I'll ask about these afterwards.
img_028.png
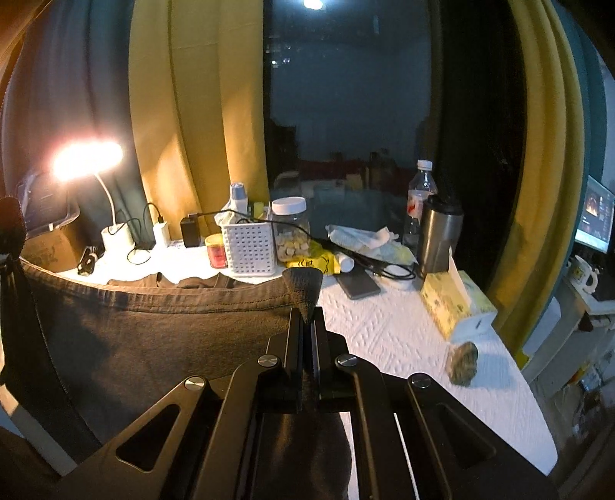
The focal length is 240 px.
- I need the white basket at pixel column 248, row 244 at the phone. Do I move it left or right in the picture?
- Right
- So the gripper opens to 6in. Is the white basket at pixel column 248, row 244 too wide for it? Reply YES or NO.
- NO
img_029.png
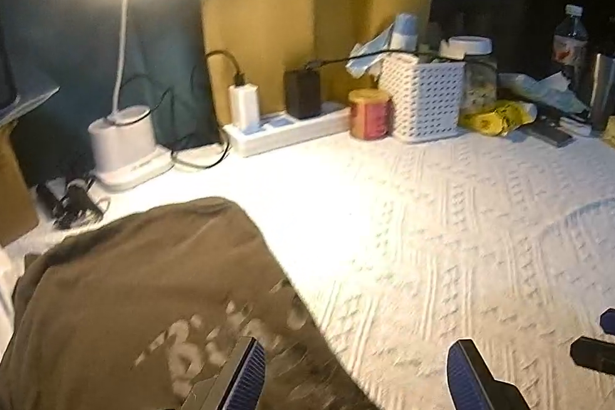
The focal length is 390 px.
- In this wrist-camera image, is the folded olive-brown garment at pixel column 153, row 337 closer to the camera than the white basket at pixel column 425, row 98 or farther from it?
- Closer
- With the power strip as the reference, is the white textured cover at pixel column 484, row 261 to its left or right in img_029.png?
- Right
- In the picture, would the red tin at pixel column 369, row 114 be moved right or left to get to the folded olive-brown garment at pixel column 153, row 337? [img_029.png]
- Left
